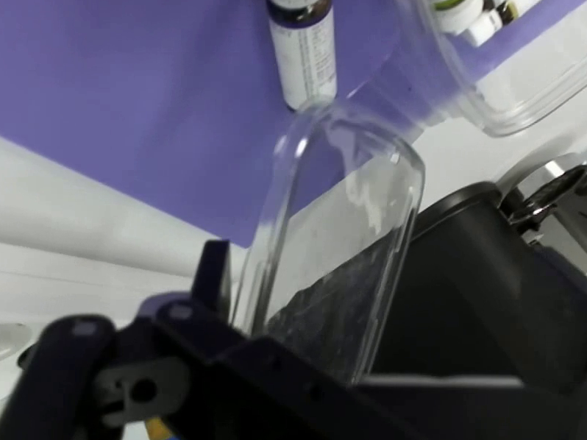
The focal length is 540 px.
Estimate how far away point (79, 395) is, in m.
0.090
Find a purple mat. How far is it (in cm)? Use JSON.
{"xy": [114, 82], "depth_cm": 20.3}
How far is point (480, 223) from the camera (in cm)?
50.2
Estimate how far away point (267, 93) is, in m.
0.251
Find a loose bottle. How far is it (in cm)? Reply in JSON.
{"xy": [304, 44], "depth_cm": 20.4}
